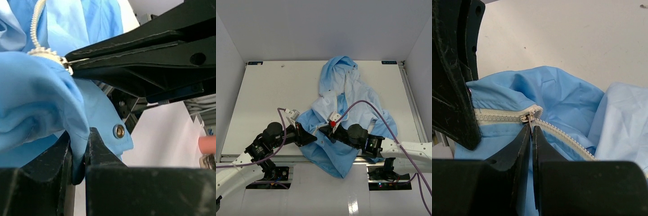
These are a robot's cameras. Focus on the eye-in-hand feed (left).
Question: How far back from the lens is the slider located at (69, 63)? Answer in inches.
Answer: 5.6

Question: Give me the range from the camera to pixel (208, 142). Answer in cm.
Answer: 81.6

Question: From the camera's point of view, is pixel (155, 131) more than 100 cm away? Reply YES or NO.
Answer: NO

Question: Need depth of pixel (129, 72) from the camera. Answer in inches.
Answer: 6.2

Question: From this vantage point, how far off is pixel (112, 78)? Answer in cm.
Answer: 16.7

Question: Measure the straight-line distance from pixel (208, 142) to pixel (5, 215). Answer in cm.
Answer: 87.3

